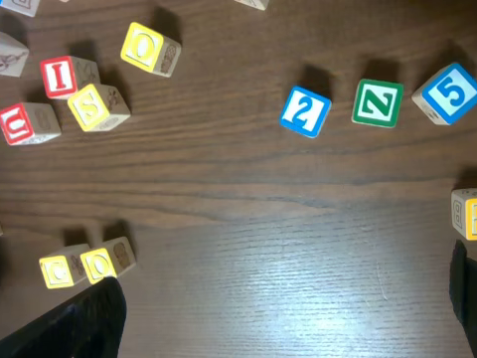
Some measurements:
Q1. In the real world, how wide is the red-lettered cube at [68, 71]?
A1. I'd say 3.0 cm.

